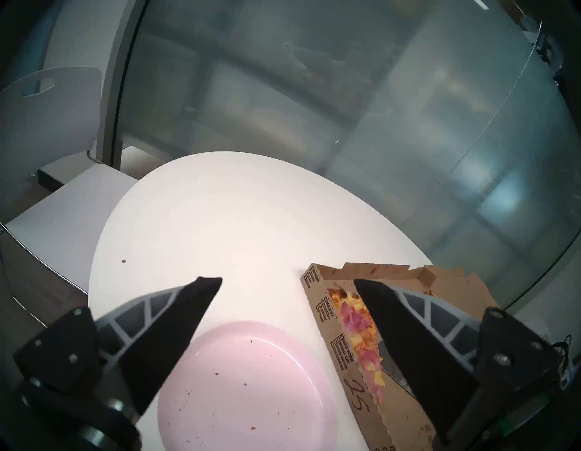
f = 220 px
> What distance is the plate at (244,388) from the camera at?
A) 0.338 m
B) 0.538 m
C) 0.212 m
C
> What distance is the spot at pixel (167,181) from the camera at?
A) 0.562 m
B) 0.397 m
B
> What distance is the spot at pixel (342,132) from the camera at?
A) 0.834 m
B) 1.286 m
A
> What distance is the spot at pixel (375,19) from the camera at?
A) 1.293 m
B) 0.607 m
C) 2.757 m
B
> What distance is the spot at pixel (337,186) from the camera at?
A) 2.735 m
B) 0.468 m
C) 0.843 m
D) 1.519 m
C
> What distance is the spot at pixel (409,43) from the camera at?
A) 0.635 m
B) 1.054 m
A
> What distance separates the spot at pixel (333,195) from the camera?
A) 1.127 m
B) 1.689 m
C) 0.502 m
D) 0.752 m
D
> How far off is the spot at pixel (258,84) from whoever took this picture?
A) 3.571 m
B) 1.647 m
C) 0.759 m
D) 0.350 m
C
